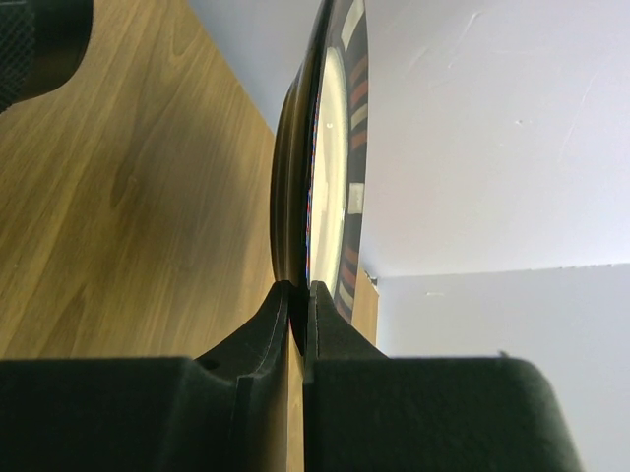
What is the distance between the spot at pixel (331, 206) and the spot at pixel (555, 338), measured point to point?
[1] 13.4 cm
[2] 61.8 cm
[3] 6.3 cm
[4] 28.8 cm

[2] 61.8 cm

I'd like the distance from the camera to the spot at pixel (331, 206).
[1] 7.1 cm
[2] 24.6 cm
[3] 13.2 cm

[2] 24.6 cm

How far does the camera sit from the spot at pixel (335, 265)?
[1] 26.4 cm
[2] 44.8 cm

[1] 26.4 cm

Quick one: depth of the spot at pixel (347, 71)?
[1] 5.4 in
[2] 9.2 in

[2] 9.2 in

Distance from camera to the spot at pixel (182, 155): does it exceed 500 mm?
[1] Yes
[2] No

[2] No

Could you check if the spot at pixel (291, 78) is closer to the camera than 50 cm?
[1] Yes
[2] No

[1] Yes

